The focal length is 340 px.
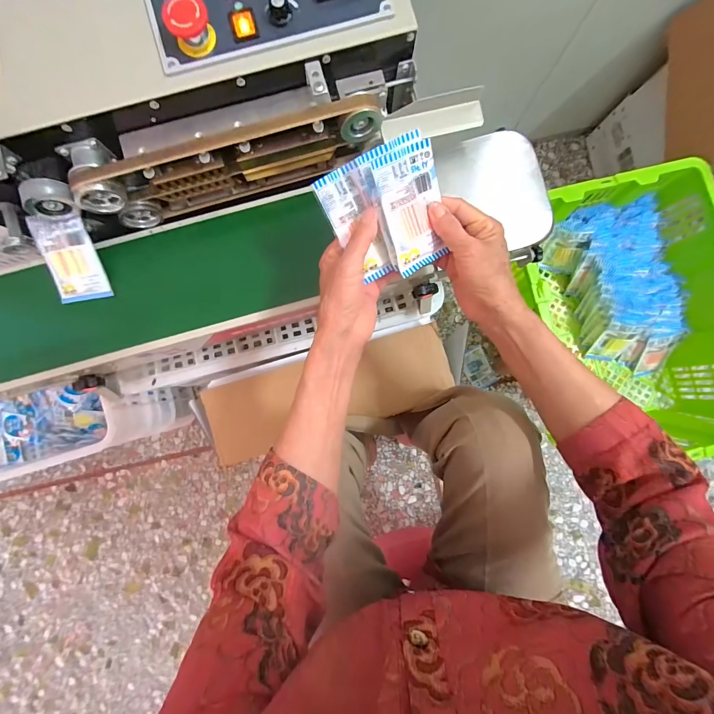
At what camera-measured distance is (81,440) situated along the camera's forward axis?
74.6 cm

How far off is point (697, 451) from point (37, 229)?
979 mm

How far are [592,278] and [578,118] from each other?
47.5cm

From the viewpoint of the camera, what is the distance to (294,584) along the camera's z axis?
279 mm

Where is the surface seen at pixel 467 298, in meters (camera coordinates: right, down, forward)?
(0.106, -0.056, 0.332)

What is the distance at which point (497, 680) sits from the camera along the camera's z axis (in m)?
0.21

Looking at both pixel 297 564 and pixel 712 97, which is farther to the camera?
pixel 712 97

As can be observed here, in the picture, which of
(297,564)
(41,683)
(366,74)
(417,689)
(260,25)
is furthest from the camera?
(41,683)

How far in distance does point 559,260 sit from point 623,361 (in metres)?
0.24

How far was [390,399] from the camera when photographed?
22.67 inches

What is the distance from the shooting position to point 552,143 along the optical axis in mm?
899

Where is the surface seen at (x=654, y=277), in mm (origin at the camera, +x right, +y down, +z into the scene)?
(557, -149, 645)

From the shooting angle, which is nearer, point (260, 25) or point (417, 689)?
point (417, 689)

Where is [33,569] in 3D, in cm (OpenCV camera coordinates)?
(-79.5, 52.1, 84.4)

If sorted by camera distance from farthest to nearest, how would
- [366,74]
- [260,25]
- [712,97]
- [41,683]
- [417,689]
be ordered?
[41,683] → [712,97] → [366,74] → [260,25] → [417,689]

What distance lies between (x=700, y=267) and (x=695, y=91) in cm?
31.1

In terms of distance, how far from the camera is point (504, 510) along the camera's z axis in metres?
0.38

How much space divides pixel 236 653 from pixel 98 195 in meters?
0.45

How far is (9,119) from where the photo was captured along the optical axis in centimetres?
32.4

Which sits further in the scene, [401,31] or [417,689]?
[401,31]

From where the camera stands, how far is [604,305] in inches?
25.95

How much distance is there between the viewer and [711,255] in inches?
23.72

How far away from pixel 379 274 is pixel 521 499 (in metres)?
0.28
